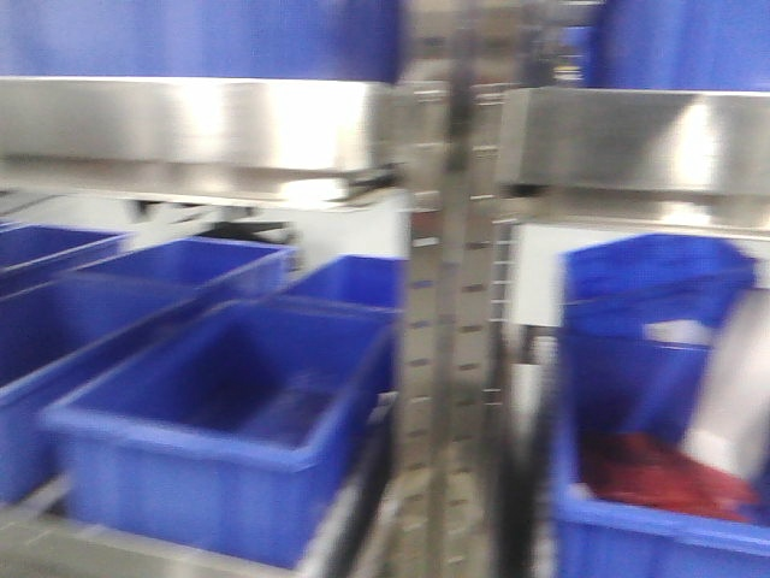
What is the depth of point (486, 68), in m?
0.566
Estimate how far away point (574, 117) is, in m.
0.442
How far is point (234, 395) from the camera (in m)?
1.116
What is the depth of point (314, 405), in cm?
110.8
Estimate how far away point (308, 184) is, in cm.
53.7
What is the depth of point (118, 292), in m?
1.284
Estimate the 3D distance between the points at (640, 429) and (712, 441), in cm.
10.9
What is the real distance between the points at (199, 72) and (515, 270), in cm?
36.8
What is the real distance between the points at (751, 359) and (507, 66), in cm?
67.7
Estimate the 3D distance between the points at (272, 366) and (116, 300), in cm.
39.4
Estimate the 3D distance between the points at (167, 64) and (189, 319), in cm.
68.8
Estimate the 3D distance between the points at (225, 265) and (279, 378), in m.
0.645
